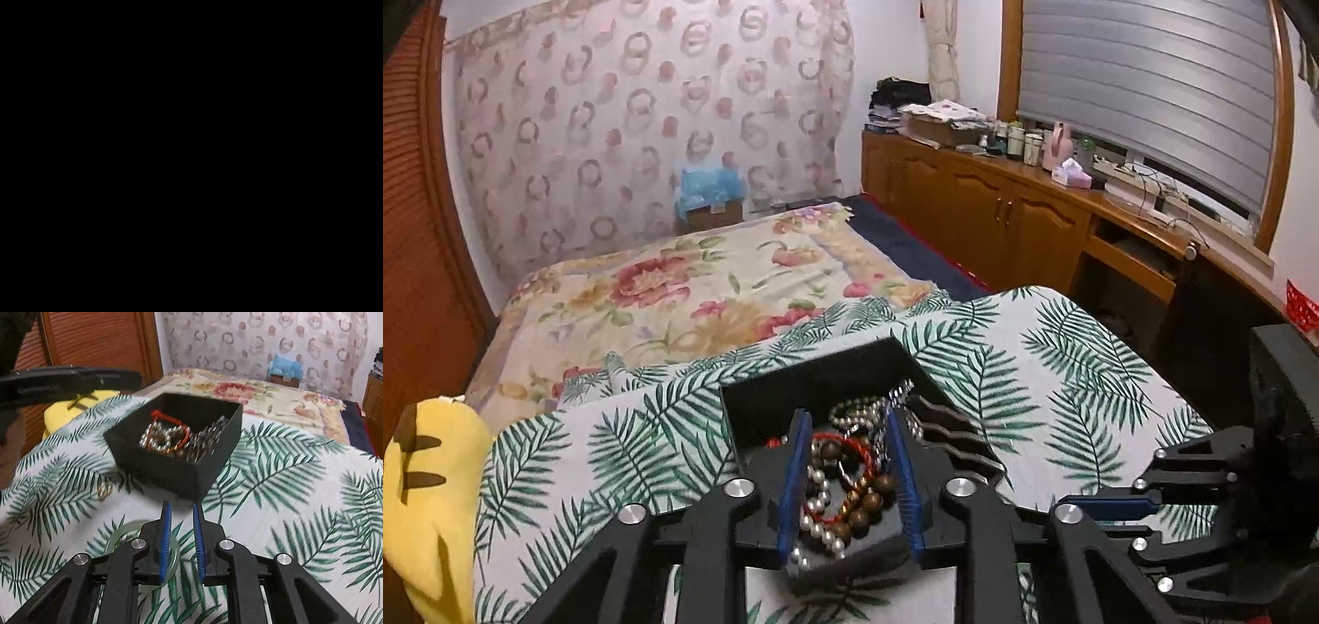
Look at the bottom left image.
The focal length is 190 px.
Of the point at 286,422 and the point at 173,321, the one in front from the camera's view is the point at 286,422.
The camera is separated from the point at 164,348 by one hundred ninety-nine centimetres.
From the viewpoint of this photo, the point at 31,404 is eight centimetres away.
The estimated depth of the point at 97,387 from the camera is twelve centimetres.
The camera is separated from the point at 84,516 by nineteen centimetres.
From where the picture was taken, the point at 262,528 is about sixteen centimetres away.
